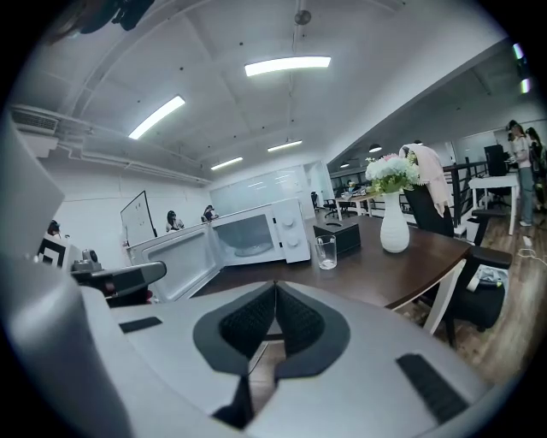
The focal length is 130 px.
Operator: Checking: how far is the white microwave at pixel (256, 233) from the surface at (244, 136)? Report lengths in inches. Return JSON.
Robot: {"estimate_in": 196.2}
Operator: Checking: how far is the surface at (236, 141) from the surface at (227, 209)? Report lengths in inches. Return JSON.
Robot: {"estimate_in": 112.1}
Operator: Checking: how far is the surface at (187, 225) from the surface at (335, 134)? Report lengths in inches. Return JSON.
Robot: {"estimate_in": 238.9}
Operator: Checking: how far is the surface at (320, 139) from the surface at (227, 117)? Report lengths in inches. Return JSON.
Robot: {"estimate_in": 154.1}
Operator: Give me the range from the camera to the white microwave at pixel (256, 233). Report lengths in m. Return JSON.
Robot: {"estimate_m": 0.649}
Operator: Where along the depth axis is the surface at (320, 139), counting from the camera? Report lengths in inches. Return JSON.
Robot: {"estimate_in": 195.4}
